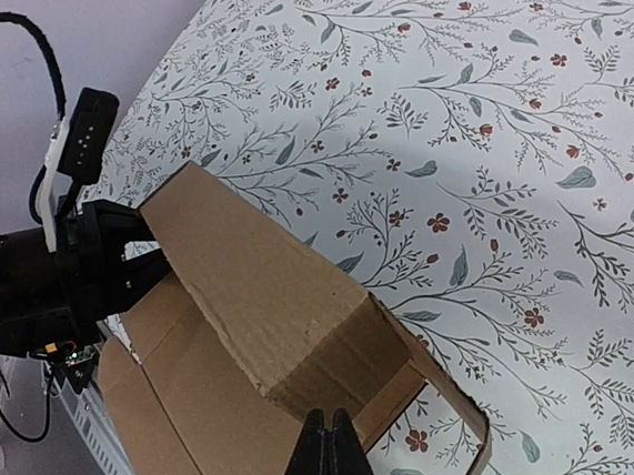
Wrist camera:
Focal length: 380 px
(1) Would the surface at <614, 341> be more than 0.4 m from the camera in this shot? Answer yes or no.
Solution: no
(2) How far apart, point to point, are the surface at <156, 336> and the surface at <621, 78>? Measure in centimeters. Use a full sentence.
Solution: The actual distance between the surface at <156, 336> and the surface at <621, 78> is close to 46.0 cm.
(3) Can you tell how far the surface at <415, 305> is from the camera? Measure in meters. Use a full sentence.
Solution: In camera coordinates, the surface at <415, 305> has a depth of 0.279 m.
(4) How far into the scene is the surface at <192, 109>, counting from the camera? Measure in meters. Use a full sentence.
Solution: The camera is separated from the surface at <192, 109> by 0.487 m.
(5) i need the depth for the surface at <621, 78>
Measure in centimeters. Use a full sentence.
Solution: From the viewpoint of this photo, the surface at <621, 78> is 24.4 cm away.
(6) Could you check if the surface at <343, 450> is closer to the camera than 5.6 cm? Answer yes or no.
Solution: no
